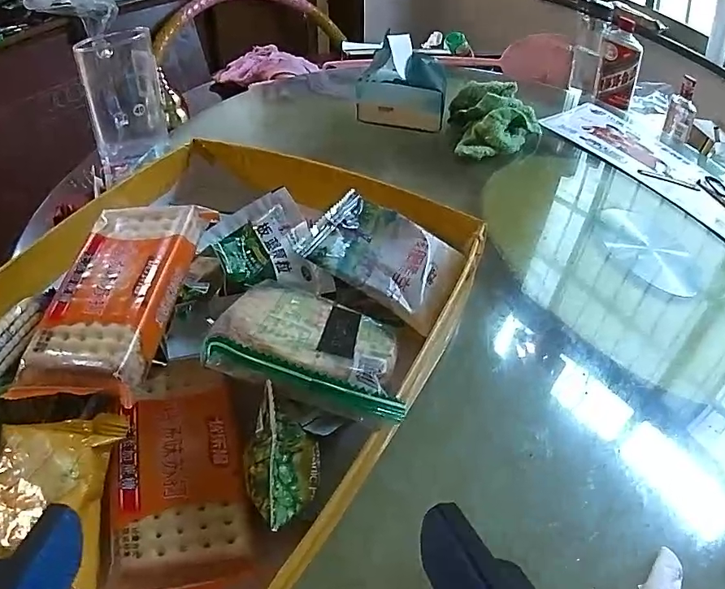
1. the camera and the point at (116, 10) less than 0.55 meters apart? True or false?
False.
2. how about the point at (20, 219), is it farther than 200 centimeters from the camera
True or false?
False.
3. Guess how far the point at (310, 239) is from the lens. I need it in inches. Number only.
10.9
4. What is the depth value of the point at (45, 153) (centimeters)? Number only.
105.6
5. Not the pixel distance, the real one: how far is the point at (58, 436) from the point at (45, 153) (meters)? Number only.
1.194
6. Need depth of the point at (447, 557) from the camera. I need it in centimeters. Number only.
9.4
